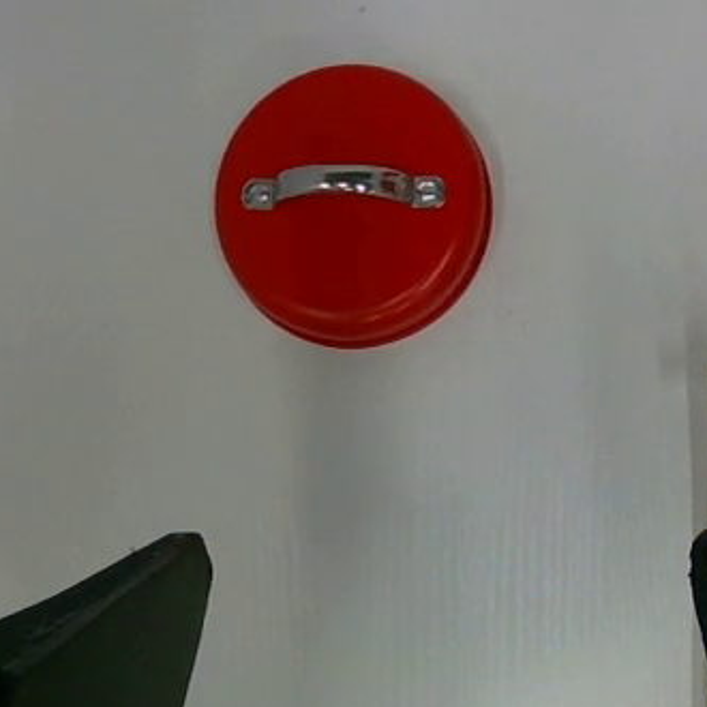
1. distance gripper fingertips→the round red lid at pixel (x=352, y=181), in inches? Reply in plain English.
Right now, the round red lid at pixel (x=352, y=181) is 7.4 inches from the gripper tips.
